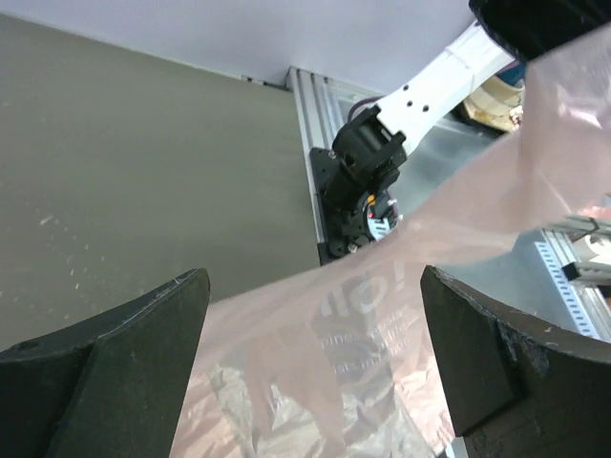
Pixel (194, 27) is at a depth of 60.8 cm.
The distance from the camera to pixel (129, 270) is 38.7 cm.
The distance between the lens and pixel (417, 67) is 76.3 cm.
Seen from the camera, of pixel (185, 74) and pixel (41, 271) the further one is pixel (185, 74).
